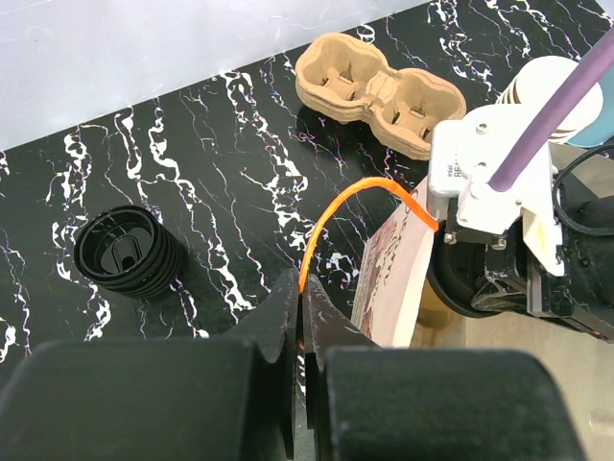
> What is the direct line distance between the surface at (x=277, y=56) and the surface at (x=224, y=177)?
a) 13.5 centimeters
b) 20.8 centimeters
b) 20.8 centimeters
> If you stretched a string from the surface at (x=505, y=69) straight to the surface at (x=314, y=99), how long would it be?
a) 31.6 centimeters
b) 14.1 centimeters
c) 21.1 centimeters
a) 31.6 centimeters
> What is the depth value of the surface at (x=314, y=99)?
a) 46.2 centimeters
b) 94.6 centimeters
a) 46.2 centimeters
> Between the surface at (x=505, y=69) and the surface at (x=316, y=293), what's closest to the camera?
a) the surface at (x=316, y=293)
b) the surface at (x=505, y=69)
a) the surface at (x=316, y=293)
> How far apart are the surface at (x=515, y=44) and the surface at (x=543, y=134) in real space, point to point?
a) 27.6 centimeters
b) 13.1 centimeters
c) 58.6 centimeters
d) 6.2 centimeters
c) 58.6 centimeters
